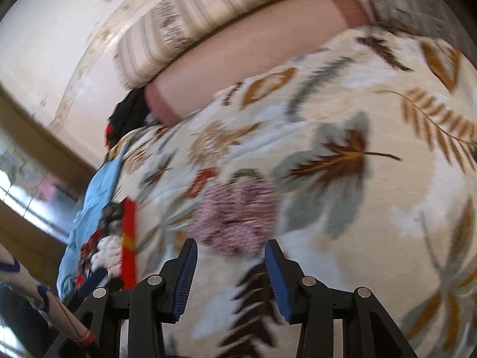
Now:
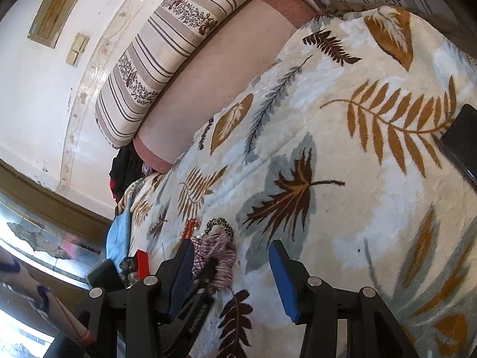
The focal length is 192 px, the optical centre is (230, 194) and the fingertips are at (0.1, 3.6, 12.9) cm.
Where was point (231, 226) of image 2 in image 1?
[265, 179]
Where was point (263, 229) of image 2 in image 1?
[308, 187]
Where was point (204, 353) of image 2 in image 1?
[204, 332]
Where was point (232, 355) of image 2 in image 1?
[250, 338]
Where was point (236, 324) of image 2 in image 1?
[263, 296]
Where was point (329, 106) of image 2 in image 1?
[384, 94]
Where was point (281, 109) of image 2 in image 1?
[331, 86]
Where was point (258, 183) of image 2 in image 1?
[302, 142]
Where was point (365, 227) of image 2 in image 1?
[421, 201]
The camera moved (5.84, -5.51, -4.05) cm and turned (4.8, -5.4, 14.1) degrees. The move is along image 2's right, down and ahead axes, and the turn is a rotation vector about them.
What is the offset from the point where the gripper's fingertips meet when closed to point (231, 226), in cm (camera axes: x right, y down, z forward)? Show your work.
Same point in image 1: (265, 179)
Lens distortion: small
Without the rotation = (265, 179) rotated by (-4.8, 5.4, -14.1) degrees = (281, 184)
Parallax in x = 281 - 231 = 50 px
Pixels from centre = 281 - 230 = 51 px
Depth = (focal length * move right - pixels from centre * move ahead) / parallax = (192 * 5.84 - 51 * (-4.05)) / 50 = (1121.28 - (-206.55)) / 50 = 1327.83 / 50 = 26.6 cm
Right of the camera = (x - centre x) * depth / focal length = (231 - 230) * 26.6 / 192 = 0.1 cm
Down from the camera = (y - centre y) * depth / focal length = (226 - 194) * 26.6 / 192 = 4.4 cm
From the fingertips = (right, down, depth) - fingertips = (0.1, 4.4, 26.6) - (0.1, 3.6, 12.9) = (0.0, 0.8, 13.7) cm
If I closed now, would that point be between the fingertips? no
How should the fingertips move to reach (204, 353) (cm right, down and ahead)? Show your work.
Same point in image 1: (204, 332)
Lens distortion: too large to triangulate
Depth ~ 18.4 cm
Right of the camera ~ -3.4 cm
Down from the camera ~ 20.7 cm
From the fingertips = (right, down, depth) - fingertips = (-3.4, 20.7, 18.4) - (0.1, 3.6, 12.9) = (-3.5, 17.1, 5.5) cm
If I closed now, would that point be between the fingertips? no
